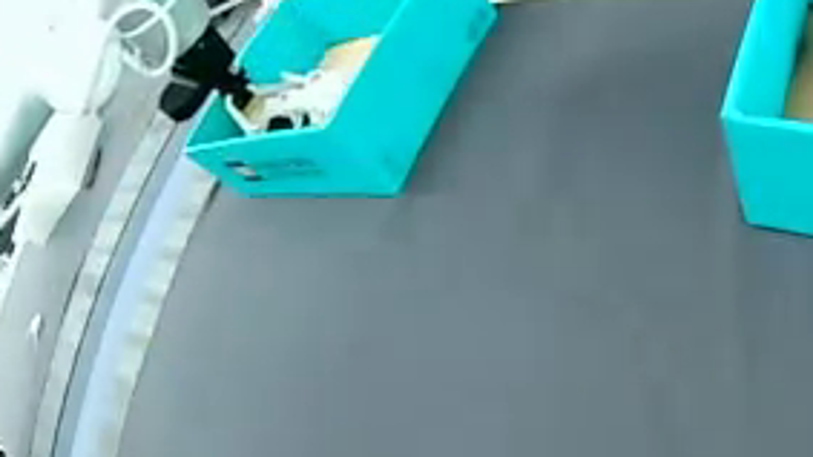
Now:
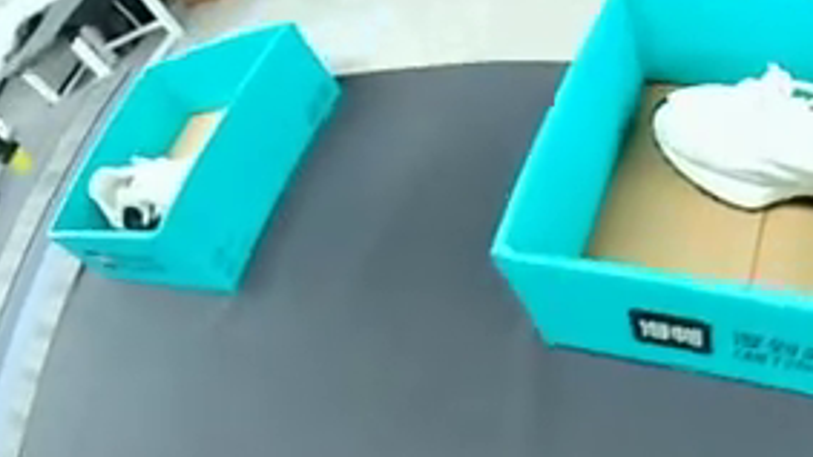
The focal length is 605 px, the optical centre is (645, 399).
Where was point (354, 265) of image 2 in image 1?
[534, 162]
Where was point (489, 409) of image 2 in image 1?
[689, 285]
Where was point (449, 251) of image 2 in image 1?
[632, 148]
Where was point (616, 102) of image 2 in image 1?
[792, 17]
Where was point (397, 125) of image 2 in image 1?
[558, 45]
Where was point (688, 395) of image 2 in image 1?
out of view
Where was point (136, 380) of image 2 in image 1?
[281, 287]
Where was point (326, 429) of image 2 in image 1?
[509, 312]
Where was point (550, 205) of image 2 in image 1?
[757, 90]
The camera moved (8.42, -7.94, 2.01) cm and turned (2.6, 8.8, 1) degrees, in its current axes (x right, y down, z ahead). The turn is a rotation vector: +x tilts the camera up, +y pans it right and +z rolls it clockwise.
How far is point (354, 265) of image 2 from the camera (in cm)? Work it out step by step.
In image 1: (534, 162)
Lens distortion: too large to triangulate
Depth by eye ≈ 54.0 cm
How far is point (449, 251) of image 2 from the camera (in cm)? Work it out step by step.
In image 1: (632, 148)
Lens distortion: too large to triangulate
Depth by eye ≈ 52.8 cm
